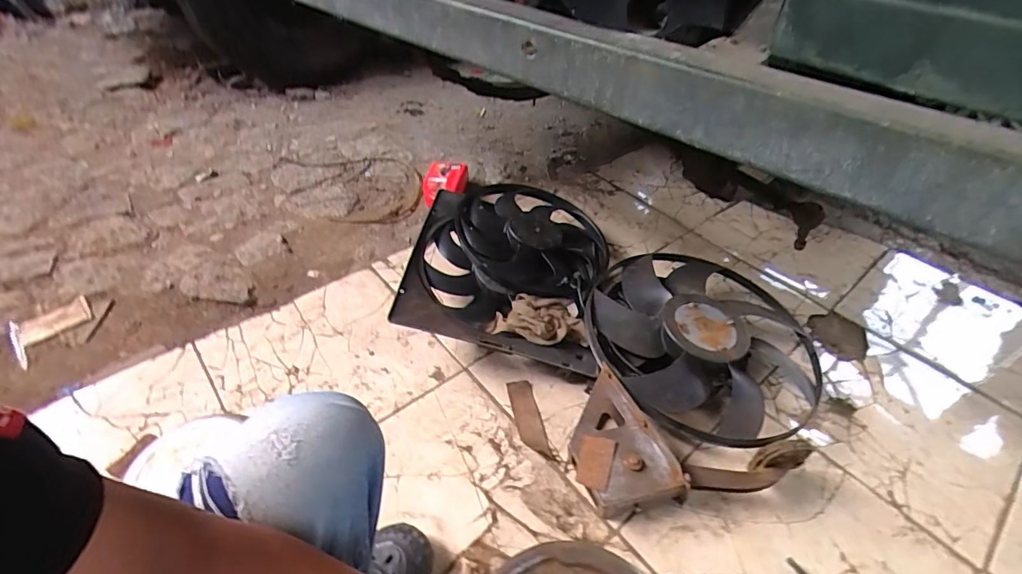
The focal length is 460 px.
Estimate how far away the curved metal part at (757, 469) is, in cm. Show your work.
Edge pixels: (688, 482), (815, 450)
Real span ≈ 21.1 cm
Apparent span = √((815 - 688)² + (482 - 450)²) = 131 px
Distance from the camera = focal length × real span / apparent span = 460 × 21.1 / 131 = 74.1 cm
